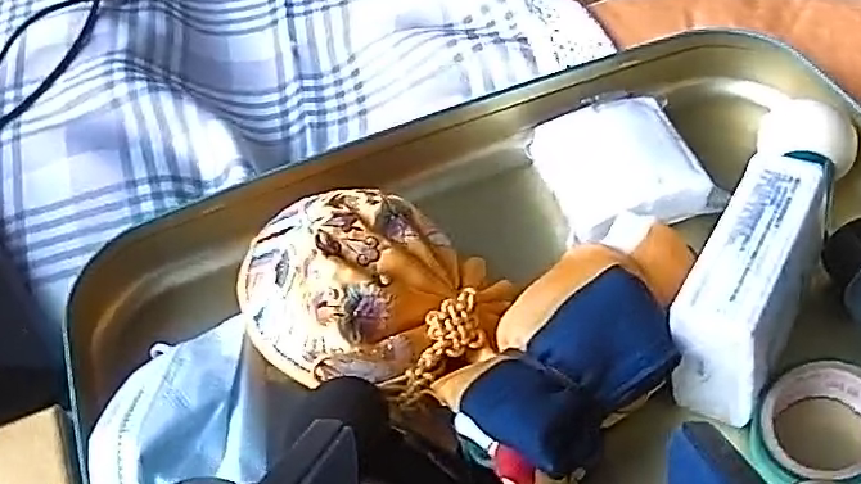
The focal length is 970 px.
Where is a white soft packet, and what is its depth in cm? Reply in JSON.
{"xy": [618, 152], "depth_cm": 35.9}
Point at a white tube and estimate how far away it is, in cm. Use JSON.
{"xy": [753, 281], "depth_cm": 27.9}
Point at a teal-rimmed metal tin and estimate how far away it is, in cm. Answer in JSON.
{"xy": [117, 281], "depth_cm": 34.0}
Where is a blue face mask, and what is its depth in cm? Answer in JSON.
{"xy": [176, 410], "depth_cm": 27.9}
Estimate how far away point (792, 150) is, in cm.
34.9
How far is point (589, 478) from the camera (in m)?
0.296
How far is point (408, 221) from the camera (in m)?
0.327
